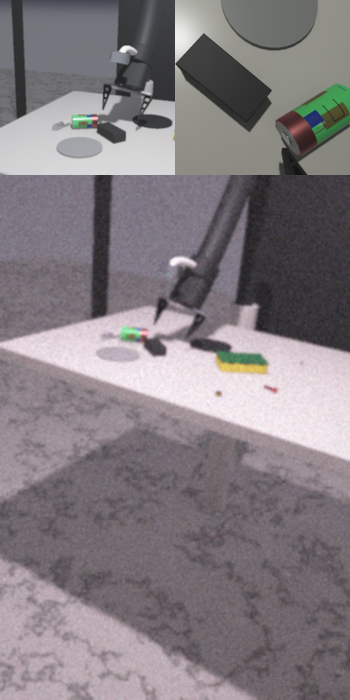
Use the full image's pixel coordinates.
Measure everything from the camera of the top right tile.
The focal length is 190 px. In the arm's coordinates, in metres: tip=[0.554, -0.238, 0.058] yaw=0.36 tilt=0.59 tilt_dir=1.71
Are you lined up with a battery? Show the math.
Battery: pixel (319, 118)
Where the gripper would land: (214, 138)
Gap right in the image ≈ 0.076 m
Gap up in the image ≈ 0.020 m
Image right, in the arm's axes = (cos(yaw), sin(yaw)) = (cos(0.36), sin(0.36)) = (0.936, 0.352)
Image up, in the arm's axes = (-sin(yaw), cos(yaw)) = (-0.352, 0.936)
Move = gap right × image right + gap up × image up = 0.076 × (0.936, 0.352) + 0.020 × (-0.352, 0.936) = (0.064, 0.045) m
Goal = tip + move = (0.554, -0.238) + (0.064, 0.045) = (0.618, -0.193) m
Distance to move = √(0.064² + 0.045²) = 0.078 m
Lined up (within 0.02 m)? 0.078 ≥ 0.02, so no
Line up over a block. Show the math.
Block: pixel (224, 78)
Where the gripper would land: (214, 138)
Gap right in the image ≈ 0.005 m
Gap up in the image ≈ 0.048 m
Image right, in the arm's axes = (cos(yaw), sin(yaw)) = (cos(0.36), sin(0.36)) = (0.936, 0.352)
Image up, in the arm's axes = (-sin(yaw), cos(yaw)) = (-0.352, 0.936)
Move = gap right × image right + gap up × image up = 0.005 × (0.936, 0.352) + 0.048 × (-0.352, 0.936) = (-0.012, 0.047) m
Goal = tip + move = (0.554, -0.238) + (-0.012, 0.047) = (0.542, -0.191) m
Distance to move = √((-0.012)² + 0.047²) = 0.049 m
Already lined up (within 0.02 m)? 0.049 ≥ 0.02, so no
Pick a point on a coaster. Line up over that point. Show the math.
Coaster: pixel (270, 15)
Where the gripper would land: (214, 138)
Gap right in the image ≈ 0.046 m
Gap up in the image ≈ 0.112 m
Image right, in the arm's axes = (cos(yaw), sin(yaw)) = (cos(0.36), sin(0.36)) = (0.936, 0.352)
Image up, in the arm's axes = (-sin(yaw), cos(yaw)) = (-0.352, 0.936)
Move = gap right × image right + gap up × image up = 0.046 × (0.936, 0.352) + 0.112 × (-0.352, 0.936) = (0.004, 0.121) m
Goal = tip + move = (0.554, -0.238) + (0.004, 0.121) = (0.558, -0.117) m
Distance to move = √(0.004² + 0.121²) = 0.121 m
Already lined up (within 0.02 m)? 0.121 ≥ 0.02, so no
